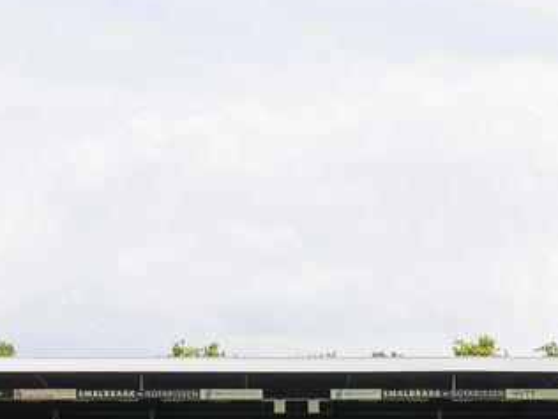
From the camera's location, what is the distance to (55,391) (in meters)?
70.7

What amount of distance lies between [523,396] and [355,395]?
9.23 meters

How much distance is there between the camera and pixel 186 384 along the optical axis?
71.2 m

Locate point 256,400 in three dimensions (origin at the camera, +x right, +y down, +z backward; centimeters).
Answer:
(-126, 1093, -7299)

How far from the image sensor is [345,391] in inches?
2755

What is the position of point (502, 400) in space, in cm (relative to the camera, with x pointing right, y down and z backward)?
(1244, 1062, -7079)

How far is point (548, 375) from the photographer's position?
70.0 metres

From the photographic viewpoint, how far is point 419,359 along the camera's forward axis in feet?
229

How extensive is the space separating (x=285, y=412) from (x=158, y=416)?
25.3 ft

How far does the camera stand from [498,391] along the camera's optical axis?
69517 mm

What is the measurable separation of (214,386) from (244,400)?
293cm

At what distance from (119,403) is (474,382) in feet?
69.9

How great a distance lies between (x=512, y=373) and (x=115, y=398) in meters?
21.6

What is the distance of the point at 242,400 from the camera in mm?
73064

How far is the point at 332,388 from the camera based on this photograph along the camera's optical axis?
71.9 m

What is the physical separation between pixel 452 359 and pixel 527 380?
5.01 metres

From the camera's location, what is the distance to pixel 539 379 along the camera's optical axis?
70891mm

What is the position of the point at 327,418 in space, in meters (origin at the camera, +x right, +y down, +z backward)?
(2.92, 12.53, -76.49)
